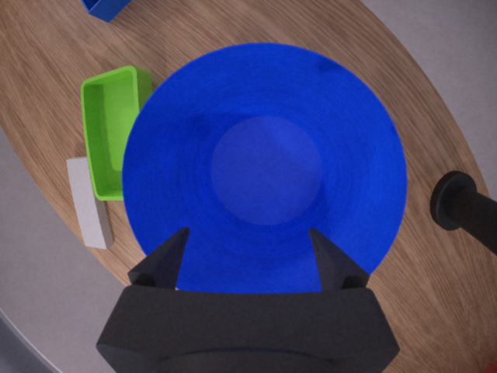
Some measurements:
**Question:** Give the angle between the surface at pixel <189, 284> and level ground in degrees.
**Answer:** 78

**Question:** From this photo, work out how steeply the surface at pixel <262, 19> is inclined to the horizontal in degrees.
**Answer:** 0

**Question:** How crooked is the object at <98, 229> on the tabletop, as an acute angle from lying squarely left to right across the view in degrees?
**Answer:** 88

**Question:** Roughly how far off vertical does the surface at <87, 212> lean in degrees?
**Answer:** 90

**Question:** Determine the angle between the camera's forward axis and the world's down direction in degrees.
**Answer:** 17

